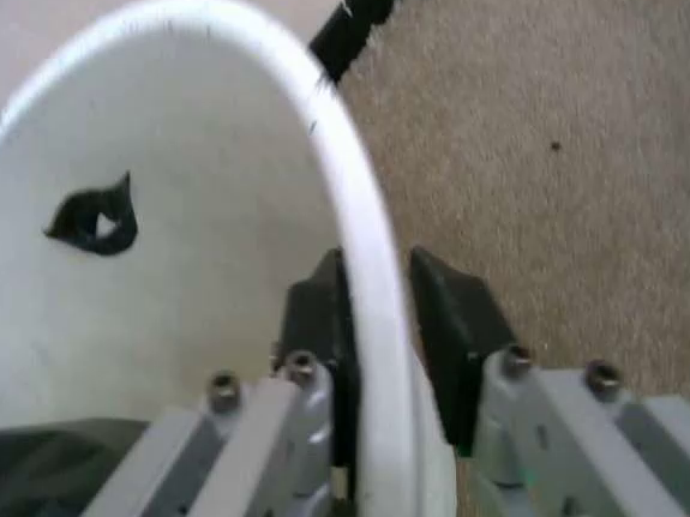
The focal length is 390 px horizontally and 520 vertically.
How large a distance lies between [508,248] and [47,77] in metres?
0.312

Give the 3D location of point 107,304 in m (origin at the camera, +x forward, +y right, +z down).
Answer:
(0.199, -0.126, 0.018)

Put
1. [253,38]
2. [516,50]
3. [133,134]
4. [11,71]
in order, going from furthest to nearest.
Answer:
[516,50] → [11,71] → [133,134] → [253,38]

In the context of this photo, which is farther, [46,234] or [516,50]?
[516,50]

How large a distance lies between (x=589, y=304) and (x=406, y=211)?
0.166 m

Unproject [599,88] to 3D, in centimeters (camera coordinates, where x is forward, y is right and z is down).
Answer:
(32.8, 21.1, -10.6)

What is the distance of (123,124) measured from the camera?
6.52 inches

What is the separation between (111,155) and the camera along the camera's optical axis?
174 millimetres

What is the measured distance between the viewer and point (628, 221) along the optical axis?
0.289 metres

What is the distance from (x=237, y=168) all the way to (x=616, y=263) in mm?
272

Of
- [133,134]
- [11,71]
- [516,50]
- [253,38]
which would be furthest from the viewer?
[516,50]

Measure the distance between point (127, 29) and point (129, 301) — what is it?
0.109 meters

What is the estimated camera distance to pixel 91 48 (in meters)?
0.146

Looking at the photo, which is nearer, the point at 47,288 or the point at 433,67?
the point at 47,288

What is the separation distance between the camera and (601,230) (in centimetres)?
29.6

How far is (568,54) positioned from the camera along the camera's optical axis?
1.149ft

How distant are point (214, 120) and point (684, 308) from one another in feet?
0.996

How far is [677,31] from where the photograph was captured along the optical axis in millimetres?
311

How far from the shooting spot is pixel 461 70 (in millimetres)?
397

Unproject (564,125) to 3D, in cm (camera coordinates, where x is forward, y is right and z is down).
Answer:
(33.3, 18.5, -8.4)

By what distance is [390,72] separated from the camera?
0.438 metres

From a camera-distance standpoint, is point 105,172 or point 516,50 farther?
point 516,50

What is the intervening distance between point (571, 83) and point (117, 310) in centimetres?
37.2
